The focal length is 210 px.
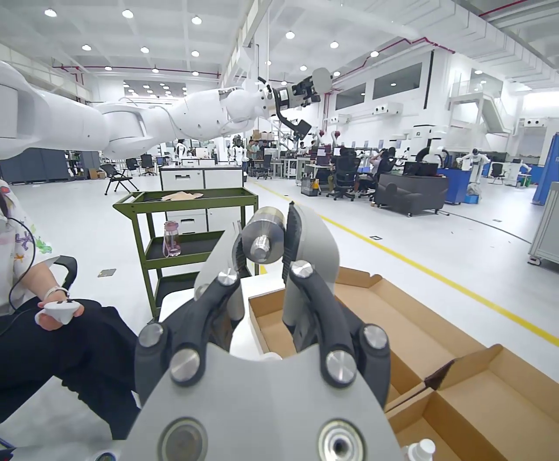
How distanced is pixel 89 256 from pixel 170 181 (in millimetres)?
1211

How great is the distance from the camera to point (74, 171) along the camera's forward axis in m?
5.424

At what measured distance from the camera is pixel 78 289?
5.078 feet

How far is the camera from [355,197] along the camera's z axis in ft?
15.069

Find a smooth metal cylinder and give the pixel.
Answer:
[262, 242]

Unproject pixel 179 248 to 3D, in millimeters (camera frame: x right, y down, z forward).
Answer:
(-576, 162, 1286)

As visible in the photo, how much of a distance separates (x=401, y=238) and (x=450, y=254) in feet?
1.689

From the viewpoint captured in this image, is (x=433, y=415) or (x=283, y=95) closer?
(x=433, y=415)

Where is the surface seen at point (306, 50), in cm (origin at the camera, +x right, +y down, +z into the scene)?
(85.9, -433.2, 508.0)

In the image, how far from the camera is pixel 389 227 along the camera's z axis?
277.7cm

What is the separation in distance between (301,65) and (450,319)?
7.004 m

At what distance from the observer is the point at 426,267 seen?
1.816 metres

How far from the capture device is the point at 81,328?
0.490 metres

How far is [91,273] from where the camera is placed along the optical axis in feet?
5.757

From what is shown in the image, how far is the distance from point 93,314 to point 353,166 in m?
4.606

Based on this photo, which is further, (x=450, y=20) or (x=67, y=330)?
(x=450, y=20)

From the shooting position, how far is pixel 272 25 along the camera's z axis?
160.87 inches

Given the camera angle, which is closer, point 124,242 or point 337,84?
point 124,242
